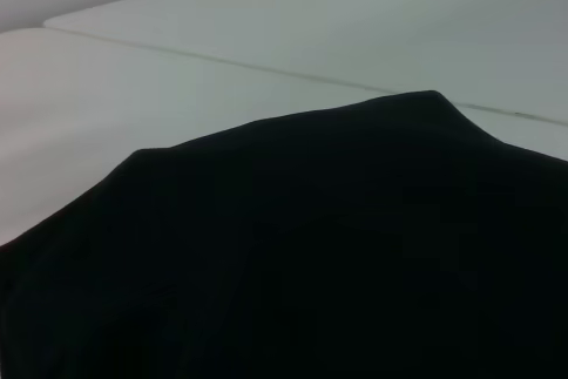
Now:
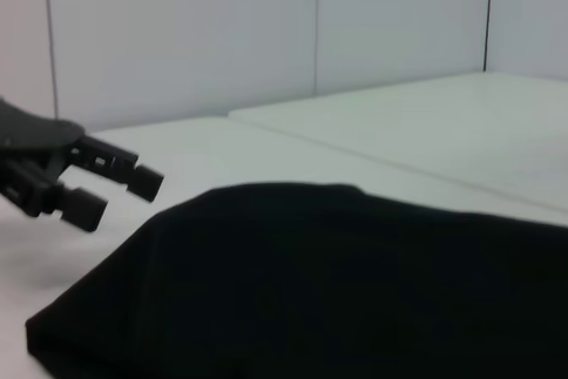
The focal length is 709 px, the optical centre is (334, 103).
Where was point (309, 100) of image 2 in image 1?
out of view
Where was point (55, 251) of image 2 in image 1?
out of view
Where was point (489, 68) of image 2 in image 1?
out of view
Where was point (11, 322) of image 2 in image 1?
out of view
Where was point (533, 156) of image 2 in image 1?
[381, 34]
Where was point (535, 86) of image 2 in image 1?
out of view
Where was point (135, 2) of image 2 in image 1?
out of view
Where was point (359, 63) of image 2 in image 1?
out of view
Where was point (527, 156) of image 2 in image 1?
[375, 35]
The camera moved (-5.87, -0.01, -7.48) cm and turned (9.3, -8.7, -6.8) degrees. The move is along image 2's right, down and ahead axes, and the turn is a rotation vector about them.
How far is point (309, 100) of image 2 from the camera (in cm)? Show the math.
Match in image 1: out of view, so can't triangulate
Estimated depth: about 105.4 cm
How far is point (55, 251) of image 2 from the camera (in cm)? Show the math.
Match in image 1: out of view, so can't triangulate
Estimated depth: about 50.2 cm
